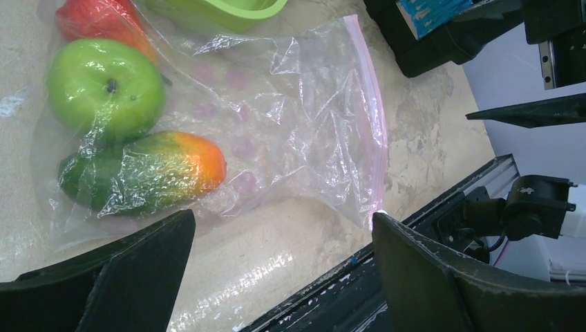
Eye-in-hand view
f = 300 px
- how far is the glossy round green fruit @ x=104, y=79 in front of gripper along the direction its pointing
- Something like 100 millimeters.
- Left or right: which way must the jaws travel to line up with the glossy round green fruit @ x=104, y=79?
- Left!
